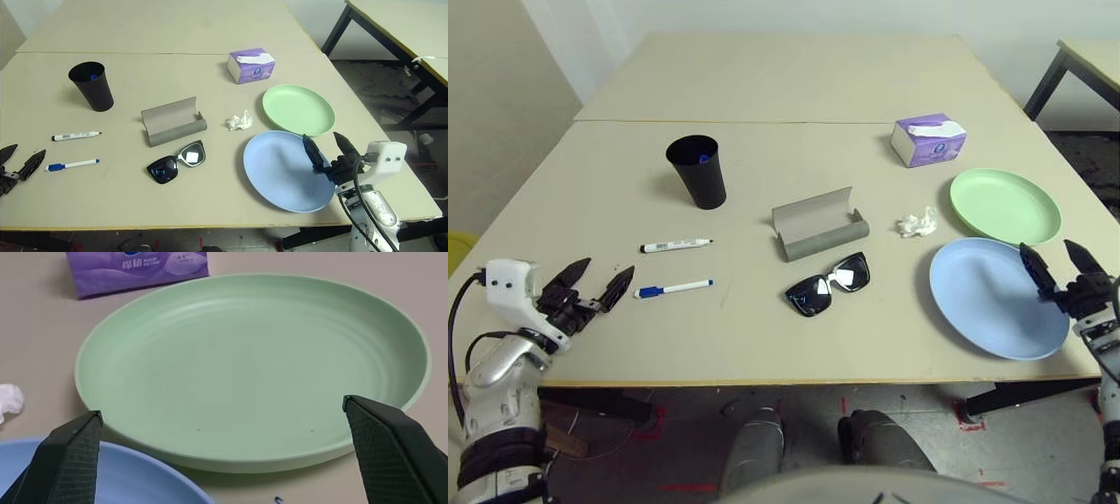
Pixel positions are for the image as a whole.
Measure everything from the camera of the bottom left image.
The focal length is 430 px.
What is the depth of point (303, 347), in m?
0.275
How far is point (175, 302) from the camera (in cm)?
31.9
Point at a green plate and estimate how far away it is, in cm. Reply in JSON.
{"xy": [252, 366], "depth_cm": 26.6}
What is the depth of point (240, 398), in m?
0.242
